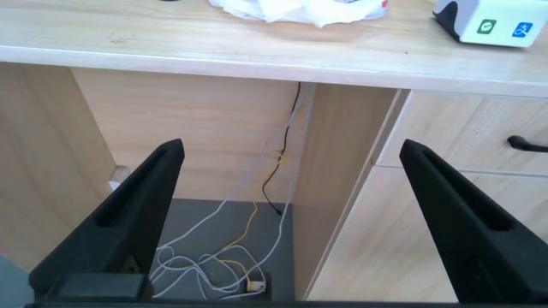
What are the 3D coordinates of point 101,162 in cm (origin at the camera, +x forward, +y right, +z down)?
(104.5, -62.9, 0.1)

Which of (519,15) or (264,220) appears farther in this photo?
(264,220)

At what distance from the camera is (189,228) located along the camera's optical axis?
1.199m

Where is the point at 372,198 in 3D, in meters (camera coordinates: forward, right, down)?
(0.495, 0.179, 0.066)

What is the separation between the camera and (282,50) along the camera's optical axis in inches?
13.58

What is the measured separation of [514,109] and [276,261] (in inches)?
37.43

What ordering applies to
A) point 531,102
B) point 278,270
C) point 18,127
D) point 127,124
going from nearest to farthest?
point 531,102, point 18,127, point 127,124, point 278,270

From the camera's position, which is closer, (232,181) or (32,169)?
(32,169)

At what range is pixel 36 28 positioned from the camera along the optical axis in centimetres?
35.2

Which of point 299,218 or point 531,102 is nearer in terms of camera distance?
point 531,102

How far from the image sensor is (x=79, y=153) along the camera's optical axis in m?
0.925

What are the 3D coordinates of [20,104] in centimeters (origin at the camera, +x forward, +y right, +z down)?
(70.5, -62.8, -14.4)

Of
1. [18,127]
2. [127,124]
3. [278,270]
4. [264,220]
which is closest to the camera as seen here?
[18,127]

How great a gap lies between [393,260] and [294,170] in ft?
1.820

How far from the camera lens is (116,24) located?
1.220 feet

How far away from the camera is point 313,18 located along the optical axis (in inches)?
14.06

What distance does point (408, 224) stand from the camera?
21.59 inches

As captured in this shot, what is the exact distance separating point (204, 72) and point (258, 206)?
991 mm

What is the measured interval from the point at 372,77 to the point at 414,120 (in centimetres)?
9.8

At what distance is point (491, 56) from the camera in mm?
352

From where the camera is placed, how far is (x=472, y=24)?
0.358m

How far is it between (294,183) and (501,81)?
89.7 cm

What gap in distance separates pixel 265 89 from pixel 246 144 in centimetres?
24.6
